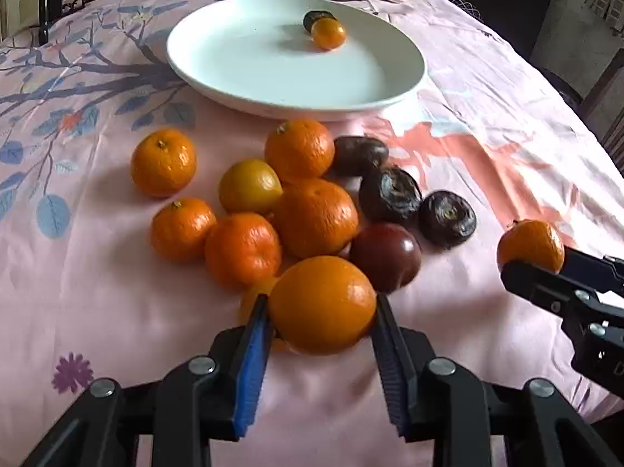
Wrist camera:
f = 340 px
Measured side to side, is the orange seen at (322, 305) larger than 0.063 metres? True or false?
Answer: false
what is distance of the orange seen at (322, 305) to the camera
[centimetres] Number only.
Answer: 10.0
